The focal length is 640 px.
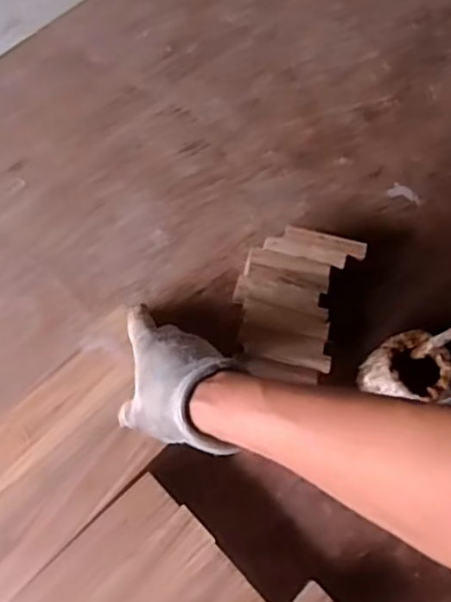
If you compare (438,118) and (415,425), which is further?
(438,118)

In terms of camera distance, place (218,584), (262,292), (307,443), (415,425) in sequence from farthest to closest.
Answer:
1. (262,292)
2. (218,584)
3. (307,443)
4. (415,425)

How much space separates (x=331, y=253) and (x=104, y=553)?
358 millimetres

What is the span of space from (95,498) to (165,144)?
15.18 inches

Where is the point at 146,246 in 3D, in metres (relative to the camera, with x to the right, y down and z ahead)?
(-0.085, -0.058, 0.679)

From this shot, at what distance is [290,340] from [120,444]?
191 millimetres

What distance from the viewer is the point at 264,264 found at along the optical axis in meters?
0.64

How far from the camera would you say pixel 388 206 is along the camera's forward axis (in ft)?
2.29

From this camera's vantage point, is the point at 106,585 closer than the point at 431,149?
Yes

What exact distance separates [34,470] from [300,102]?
497mm

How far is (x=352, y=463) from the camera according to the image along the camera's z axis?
0.38 m

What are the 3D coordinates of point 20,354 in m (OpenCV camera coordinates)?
(-0.210, 0.055, 0.642)

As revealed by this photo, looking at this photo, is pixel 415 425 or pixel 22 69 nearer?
pixel 415 425

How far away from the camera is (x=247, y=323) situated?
638 mm

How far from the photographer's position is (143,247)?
2.226 feet

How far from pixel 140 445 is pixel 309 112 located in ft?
1.39

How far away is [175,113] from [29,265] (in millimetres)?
236

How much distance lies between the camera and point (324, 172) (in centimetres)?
71.8

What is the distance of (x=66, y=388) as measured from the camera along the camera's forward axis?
1.946ft

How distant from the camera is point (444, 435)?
345 mm

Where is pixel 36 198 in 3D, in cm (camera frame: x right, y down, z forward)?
(-20.4, -11.0, 68.2)

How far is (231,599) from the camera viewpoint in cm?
54.5

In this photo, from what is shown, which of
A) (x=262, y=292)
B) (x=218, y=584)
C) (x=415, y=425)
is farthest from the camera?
(x=262, y=292)
